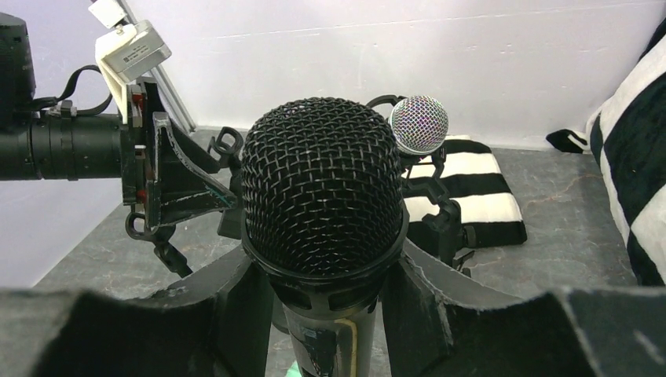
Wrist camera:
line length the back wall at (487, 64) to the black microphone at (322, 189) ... 61.9 centimeters
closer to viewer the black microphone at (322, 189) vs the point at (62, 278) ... the black microphone at (322, 189)
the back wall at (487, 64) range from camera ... 59.1 centimeters
